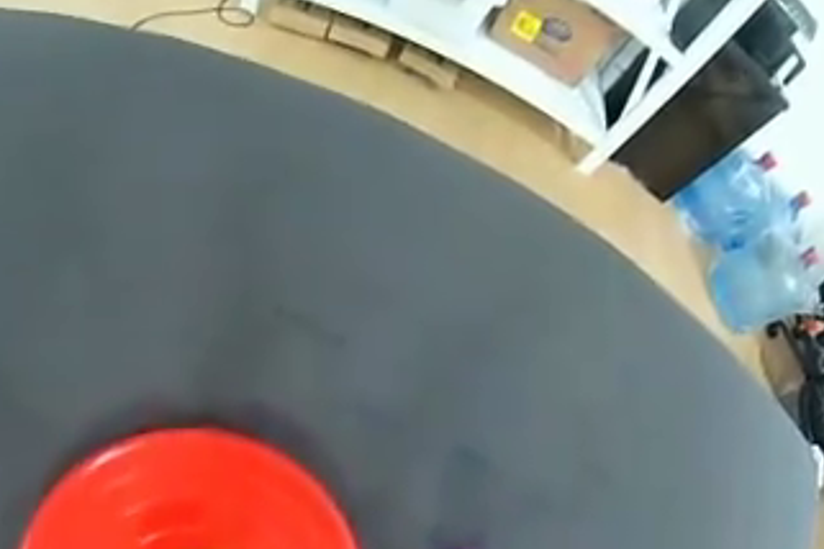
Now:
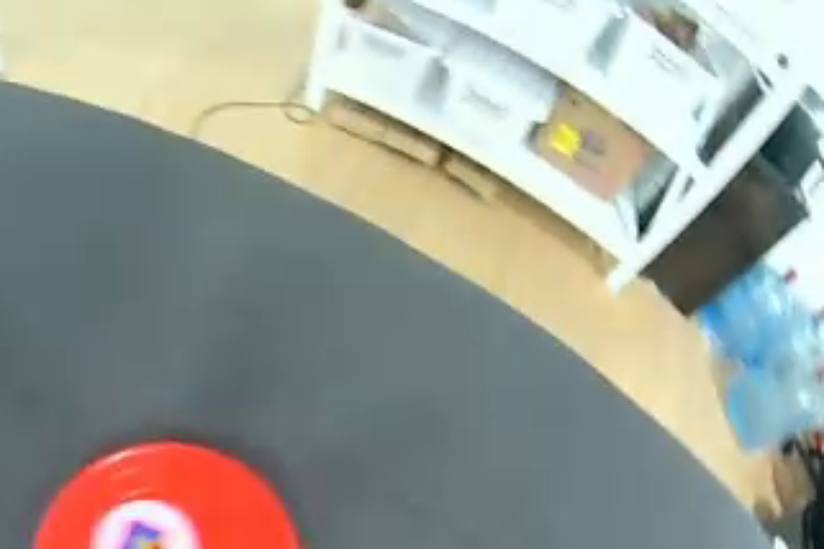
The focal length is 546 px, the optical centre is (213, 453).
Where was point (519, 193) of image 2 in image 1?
[481, 81]
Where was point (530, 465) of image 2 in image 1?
[592, 396]
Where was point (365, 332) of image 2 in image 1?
[393, 247]
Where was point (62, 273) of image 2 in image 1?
out of view
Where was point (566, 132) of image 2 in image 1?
[526, 17]
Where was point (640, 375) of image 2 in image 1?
hidden
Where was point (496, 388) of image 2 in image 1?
[548, 306]
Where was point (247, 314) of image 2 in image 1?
[243, 236]
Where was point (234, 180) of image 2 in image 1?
[199, 74]
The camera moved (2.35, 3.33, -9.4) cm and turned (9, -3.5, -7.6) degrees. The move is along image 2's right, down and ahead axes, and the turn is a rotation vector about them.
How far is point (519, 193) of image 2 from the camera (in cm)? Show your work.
In image 1: (481, 81)
Lens distortion: too large to triangulate
Depth ≈ 134.6 cm
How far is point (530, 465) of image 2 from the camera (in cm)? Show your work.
In image 1: (592, 396)
Lens distortion: too large to triangulate
Depth ≈ 37.8 cm
